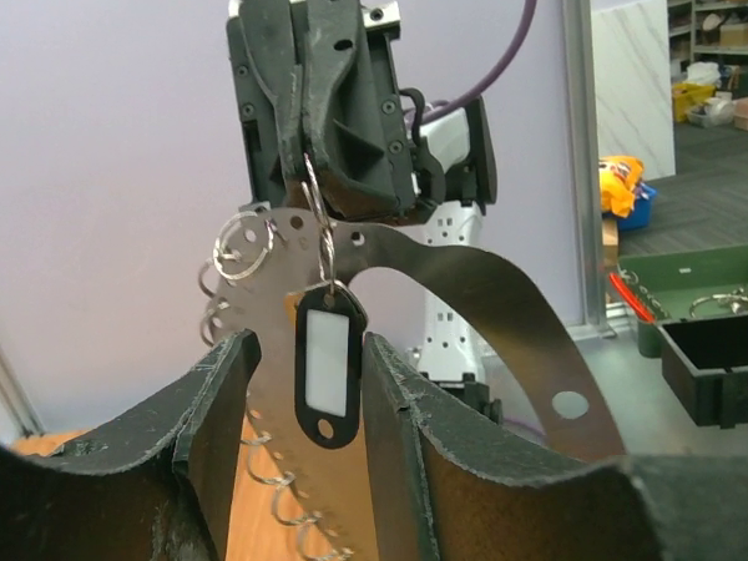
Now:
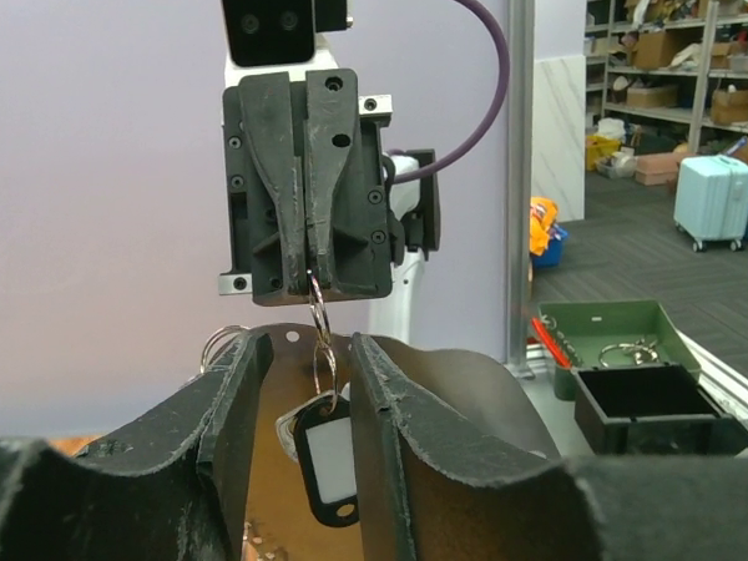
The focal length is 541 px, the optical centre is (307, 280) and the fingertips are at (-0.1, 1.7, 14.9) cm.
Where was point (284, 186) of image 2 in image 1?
[283, 89]
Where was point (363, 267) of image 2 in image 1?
[380, 176]
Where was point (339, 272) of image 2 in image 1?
[351, 175]
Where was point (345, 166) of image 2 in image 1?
[349, 69]
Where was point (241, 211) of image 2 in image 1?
[256, 143]
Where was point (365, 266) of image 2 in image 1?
[383, 175]
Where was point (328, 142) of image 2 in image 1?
[329, 48]
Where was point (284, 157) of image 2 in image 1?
[285, 67]
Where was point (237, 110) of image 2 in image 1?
[240, 38]
